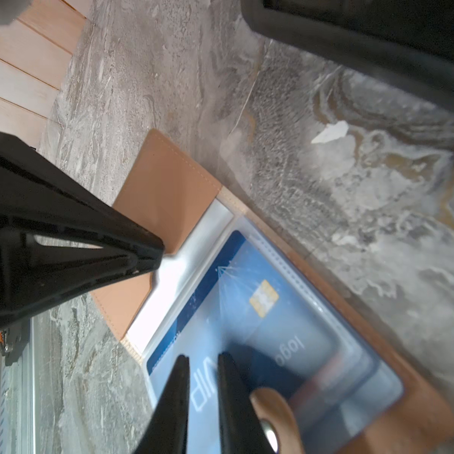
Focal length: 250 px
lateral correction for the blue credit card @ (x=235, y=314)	right: 1.3cm
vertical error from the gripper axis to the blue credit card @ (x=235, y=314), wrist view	up: 1.3cm
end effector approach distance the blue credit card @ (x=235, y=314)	1.2cm
